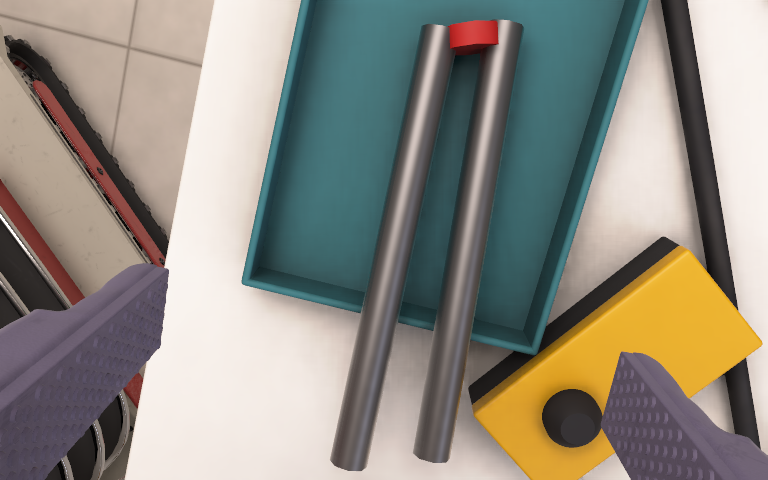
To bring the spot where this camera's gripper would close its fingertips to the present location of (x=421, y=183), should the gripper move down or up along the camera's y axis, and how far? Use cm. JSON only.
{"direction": "up", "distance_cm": 5.7}

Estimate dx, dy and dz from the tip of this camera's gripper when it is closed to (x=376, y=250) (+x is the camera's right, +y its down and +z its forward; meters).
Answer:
(-0.005, -0.026, 0.130)

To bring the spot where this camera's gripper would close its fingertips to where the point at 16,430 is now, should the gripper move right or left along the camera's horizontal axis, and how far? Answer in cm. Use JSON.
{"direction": "left", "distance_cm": 6.4}

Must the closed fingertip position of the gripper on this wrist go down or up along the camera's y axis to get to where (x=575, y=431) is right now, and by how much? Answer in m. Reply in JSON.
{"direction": "down", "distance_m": 0.059}

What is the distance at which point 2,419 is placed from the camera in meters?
0.117

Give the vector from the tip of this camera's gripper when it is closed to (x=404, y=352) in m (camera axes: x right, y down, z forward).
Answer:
(0.010, 0.029, 0.180)

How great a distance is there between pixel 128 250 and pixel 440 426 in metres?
0.749

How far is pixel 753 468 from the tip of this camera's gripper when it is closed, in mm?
96

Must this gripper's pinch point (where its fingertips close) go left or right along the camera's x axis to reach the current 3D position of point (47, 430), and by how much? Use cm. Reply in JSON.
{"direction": "left", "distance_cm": 6.4}

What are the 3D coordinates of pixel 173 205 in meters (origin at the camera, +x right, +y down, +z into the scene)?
(-0.328, -0.054, 1.124)

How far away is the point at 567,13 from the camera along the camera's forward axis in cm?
34.4

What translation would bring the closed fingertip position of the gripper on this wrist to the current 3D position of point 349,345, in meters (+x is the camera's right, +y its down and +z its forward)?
(-0.020, 0.025, 0.180)

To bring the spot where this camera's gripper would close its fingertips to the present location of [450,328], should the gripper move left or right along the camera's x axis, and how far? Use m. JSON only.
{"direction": "right", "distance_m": 0.029}

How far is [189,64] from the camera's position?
1.077m

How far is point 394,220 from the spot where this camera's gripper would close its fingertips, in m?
0.130

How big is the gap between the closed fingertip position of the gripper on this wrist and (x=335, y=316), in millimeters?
178

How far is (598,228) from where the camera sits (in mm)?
369

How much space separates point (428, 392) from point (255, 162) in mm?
143

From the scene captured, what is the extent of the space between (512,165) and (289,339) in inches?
5.83

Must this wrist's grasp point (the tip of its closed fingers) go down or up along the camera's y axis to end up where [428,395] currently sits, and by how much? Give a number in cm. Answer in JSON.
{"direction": "down", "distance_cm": 4.2}
